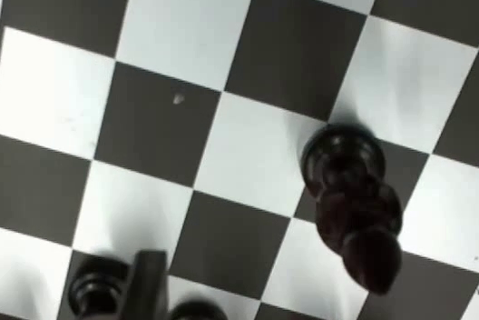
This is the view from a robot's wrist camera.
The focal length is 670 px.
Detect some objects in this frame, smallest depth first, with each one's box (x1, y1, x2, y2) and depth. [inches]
black chess piece: [300, 125, 403, 295]; 7.3 in
black chess piece: [67, 257, 130, 318]; 10.2 in

